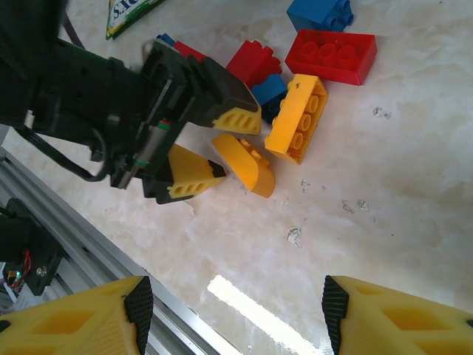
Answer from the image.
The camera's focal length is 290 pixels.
Counting pixel columns from the left edge, does the red lego located at x=185, y=47 sit in a higher-numbered column than the red plastic brick located at x=341, y=57?

no

For someone standing in front of the camera and facing it, is the blue lego located at x=319, y=15 to their left or right?

left

Turn the picture a quarter turn counterclockwise: would the red lego located at x=185, y=47 be below or above the blue lego located at x=319, y=15?

below

